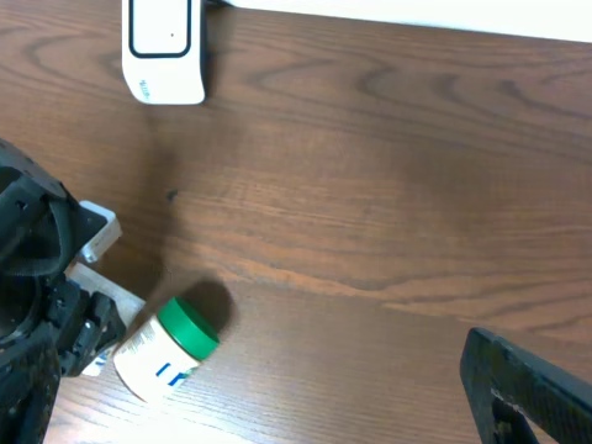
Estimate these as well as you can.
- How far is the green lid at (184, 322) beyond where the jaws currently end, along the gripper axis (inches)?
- Approx. 9.1 inches.
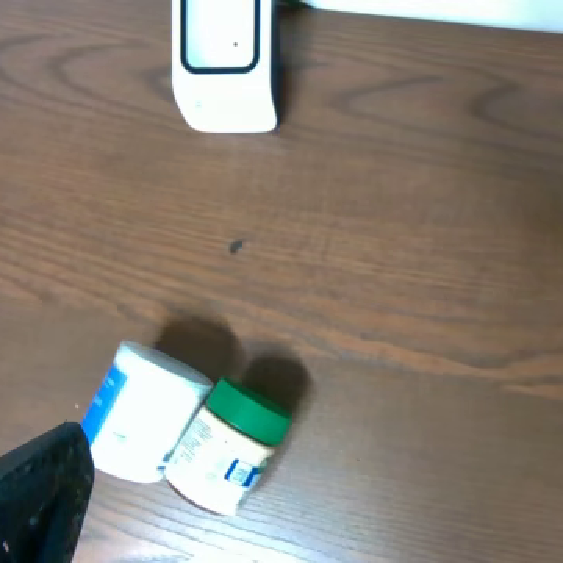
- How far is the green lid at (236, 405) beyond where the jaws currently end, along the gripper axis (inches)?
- Approx. 9.2 inches.
